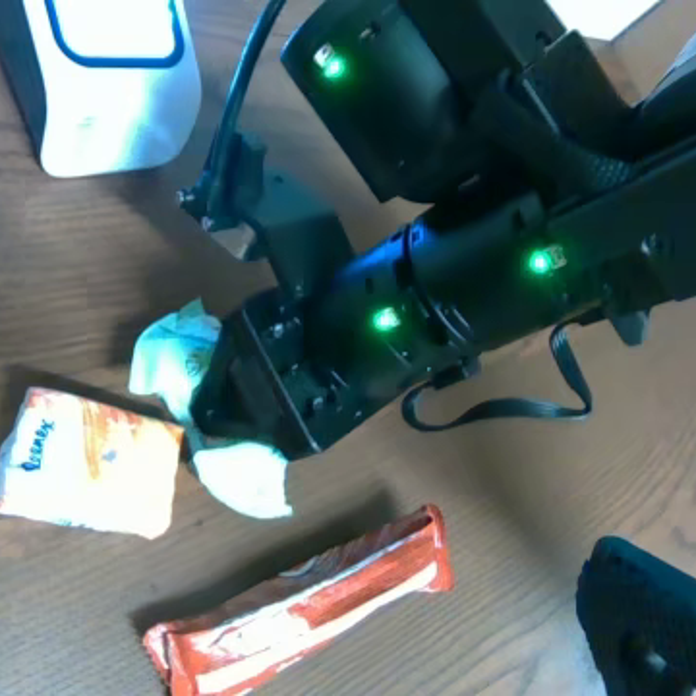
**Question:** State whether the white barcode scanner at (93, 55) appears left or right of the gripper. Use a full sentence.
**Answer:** The white barcode scanner at (93, 55) lies to the gripper's left.

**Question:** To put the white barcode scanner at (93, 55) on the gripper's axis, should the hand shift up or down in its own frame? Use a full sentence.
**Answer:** In the end effector's frame, pointing straight at the white barcode scanner at (93, 55) requires the gripper to move up.

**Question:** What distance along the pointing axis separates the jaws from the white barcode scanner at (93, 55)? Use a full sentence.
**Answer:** Depth-wise, along the approach, the white barcode scanner at (93, 55) lies in front of the fingers by 26.9 centimetres.

